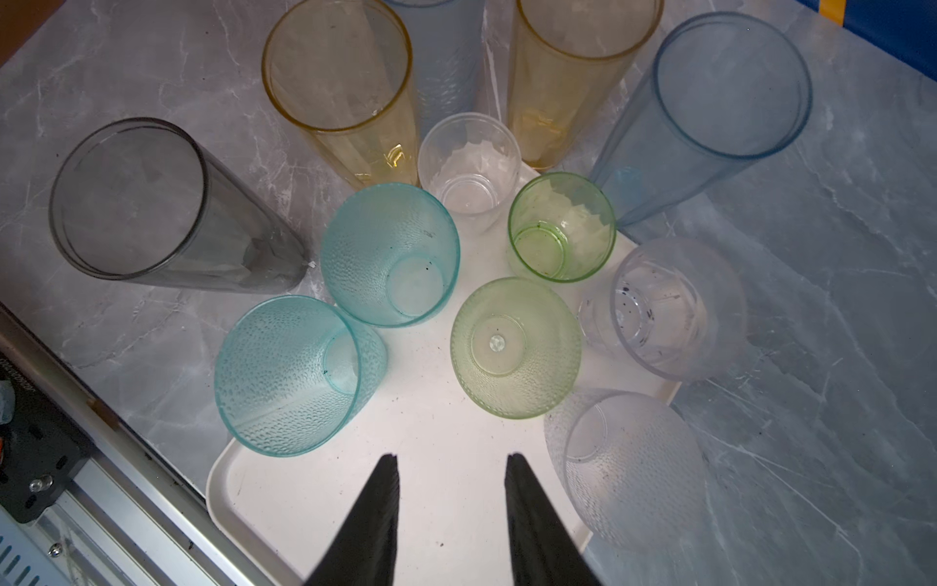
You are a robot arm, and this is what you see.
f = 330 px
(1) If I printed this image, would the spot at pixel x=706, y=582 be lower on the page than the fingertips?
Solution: Yes.
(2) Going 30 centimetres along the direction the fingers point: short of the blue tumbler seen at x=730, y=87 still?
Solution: No
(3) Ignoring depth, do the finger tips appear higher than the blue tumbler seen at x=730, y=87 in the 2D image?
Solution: No.
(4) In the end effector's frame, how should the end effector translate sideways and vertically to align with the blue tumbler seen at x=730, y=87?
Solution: Shift 169 millimetres to the right and 97 millimetres up.
